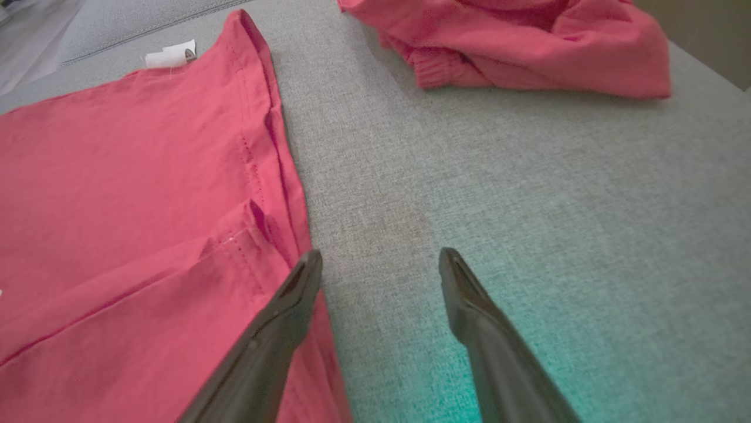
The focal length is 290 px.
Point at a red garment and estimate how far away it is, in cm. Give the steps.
Position in the image: (520, 44)
Opposite edges: (395, 49), (667, 49)
Size in pixels = 667 - 395 = 272 px
True size ~ 12.8 cm
Distance = focal length * true size / size in pixels = 290 * 12.8 / 272 = 13.6 cm
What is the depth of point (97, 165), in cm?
15.1
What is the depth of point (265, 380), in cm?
6.4
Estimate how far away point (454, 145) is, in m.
0.135
